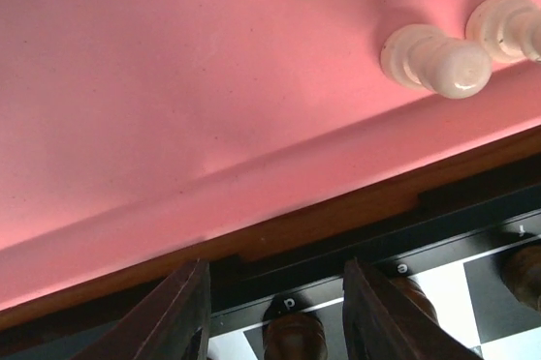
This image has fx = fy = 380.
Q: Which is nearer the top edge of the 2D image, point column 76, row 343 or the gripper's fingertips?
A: the gripper's fingertips
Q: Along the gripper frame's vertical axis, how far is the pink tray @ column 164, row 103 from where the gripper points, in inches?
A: 1.6 in up
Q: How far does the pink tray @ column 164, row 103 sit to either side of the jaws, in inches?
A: 1.1 in left
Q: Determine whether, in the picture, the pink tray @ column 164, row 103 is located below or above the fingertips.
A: above
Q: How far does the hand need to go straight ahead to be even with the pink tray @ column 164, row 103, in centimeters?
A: 2.0 cm
